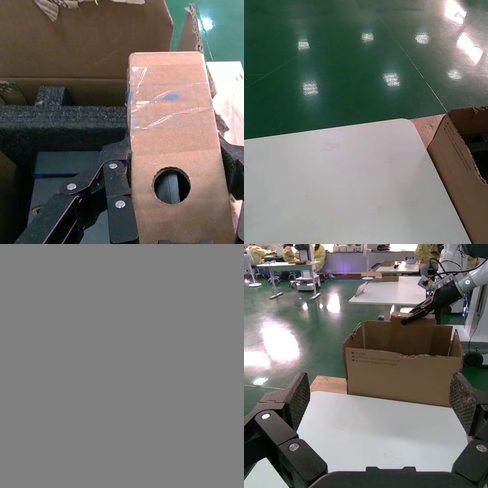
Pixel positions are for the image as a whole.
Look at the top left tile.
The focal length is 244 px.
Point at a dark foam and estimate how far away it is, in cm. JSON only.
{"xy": [59, 127], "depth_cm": 35.7}
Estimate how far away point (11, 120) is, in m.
0.352
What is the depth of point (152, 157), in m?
0.131
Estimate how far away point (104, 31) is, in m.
0.323
